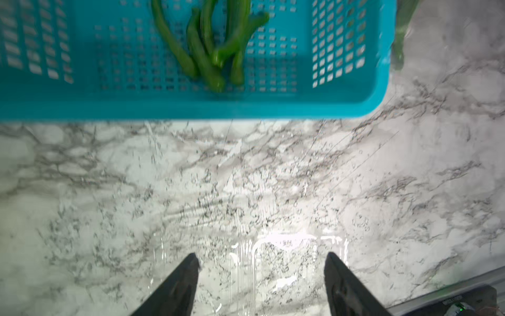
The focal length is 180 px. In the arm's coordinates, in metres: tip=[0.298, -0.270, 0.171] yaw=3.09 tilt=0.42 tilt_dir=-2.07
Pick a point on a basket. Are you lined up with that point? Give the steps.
Basket: at (191, 109)
Going straight down, the gripper lands at: (235, 188)
Offset right in the picture ≈ -0.040 m
Offset up in the picture ≈ 0.084 m
Picture right, in the arm's axes = (cos(yaw), sin(yaw)) = (cos(3.09), sin(3.09)) = (-0.999, 0.052)
Picture up, in the arm's axes = (-sin(yaw), cos(yaw)) = (-0.052, -0.999)
Move = offset right · picture right + offset up · picture up = -0.040 · (-0.999, 0.052) + 0.084 · (-0.052, -0.999) = (0.036, -0.086) m
Target = tip + move = (0.298, -0.270) + (0.036, -0.086) = (0.334, -0.356) m
Length of the move = √(0.036² + (-0.086)²) = 0.093 m
Lined up (within 0.02 m)? 0.093 ≥ 0.02, so no
